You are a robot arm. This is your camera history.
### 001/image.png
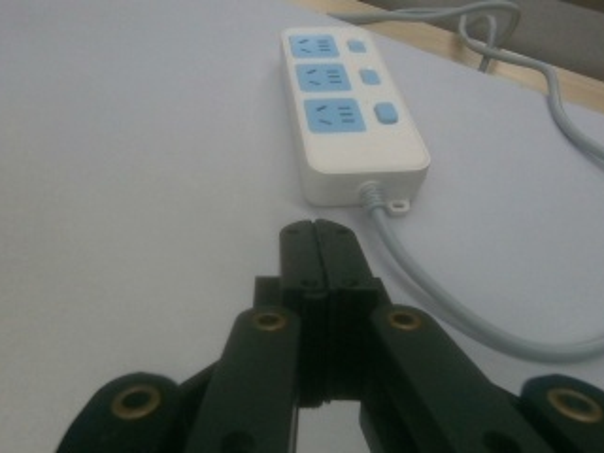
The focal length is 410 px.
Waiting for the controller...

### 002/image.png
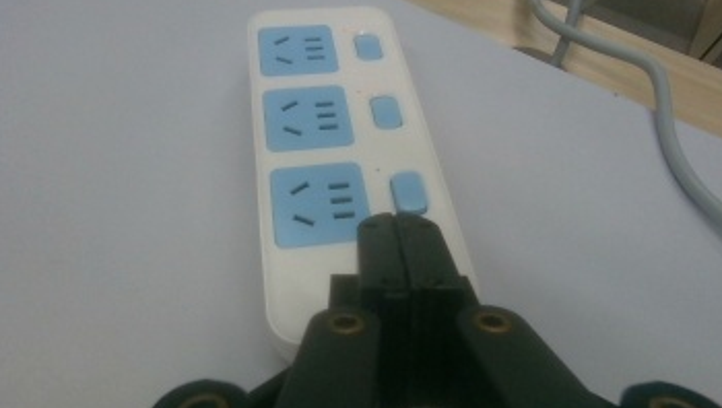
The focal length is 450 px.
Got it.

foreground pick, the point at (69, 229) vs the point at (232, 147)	the point at (69, 229)
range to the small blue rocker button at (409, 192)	0.166 m
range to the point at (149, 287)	0.170 m
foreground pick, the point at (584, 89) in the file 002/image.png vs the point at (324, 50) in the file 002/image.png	the point at (324, 50) in the file 002/image.png
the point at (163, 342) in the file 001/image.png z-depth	0.186 m
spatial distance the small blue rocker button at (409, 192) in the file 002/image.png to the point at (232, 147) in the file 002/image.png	0.093 m
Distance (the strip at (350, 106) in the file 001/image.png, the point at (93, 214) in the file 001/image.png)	0.168 m
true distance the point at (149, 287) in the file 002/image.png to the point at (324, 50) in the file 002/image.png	0.127 m
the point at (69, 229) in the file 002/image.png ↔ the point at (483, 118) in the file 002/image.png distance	0.198 m
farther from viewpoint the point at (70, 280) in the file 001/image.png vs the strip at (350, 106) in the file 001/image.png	the strip at (350, 106) in the file 001/image.png
